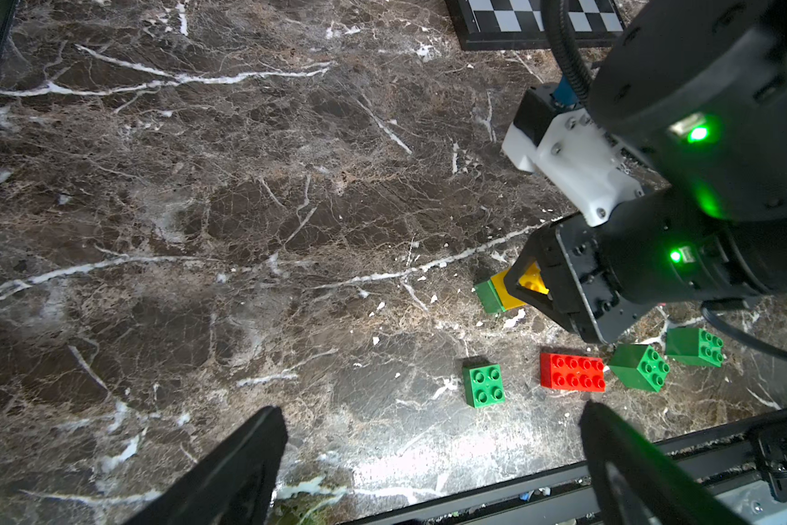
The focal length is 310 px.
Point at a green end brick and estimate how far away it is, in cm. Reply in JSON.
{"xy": [637, 364], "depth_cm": 31.7}
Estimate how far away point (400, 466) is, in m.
0.269
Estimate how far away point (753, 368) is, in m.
0.404
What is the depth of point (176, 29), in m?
0.316
